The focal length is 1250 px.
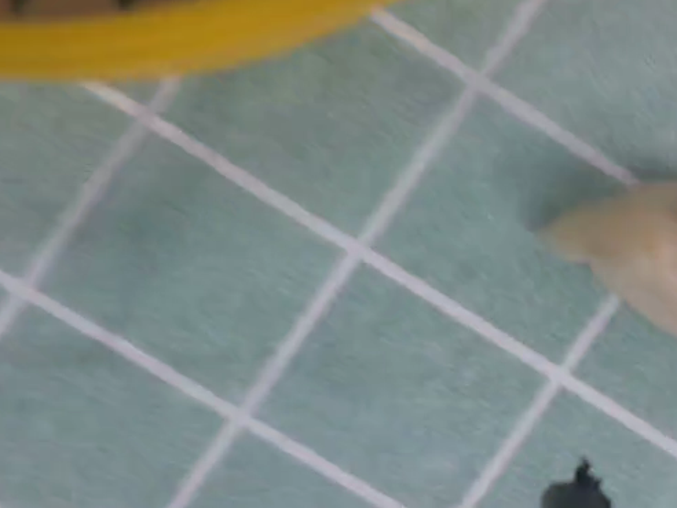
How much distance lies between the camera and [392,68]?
23.7cm

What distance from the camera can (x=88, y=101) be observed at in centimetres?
23.7

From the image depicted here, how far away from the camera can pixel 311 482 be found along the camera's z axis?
0.246 meters

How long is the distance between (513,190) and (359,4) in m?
0.073

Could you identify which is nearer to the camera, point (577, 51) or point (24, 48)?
point (24, 48)

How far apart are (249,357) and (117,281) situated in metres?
0.029

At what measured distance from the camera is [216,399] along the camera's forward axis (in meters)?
0.244

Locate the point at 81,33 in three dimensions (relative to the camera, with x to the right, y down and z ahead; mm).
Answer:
(-34, -30, 172)

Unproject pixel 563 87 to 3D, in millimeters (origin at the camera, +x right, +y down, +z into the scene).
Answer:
(43, -32, 238)

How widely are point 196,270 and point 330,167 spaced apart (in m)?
0.032

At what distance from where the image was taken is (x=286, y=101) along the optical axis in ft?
0.779

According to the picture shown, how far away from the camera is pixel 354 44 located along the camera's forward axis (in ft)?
0.776

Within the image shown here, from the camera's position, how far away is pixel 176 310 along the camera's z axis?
0.793 ft

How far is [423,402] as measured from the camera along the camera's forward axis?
0.244 m

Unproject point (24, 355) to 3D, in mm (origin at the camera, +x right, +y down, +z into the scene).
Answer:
(-59, 19, 242)

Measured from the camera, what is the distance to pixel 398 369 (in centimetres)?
24.3

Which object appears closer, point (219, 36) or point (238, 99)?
point (219, 36)

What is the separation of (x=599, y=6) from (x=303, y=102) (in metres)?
0.059

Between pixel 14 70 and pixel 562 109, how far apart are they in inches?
4.25

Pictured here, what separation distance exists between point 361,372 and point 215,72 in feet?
0.209

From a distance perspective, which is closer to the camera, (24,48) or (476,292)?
(24,48)
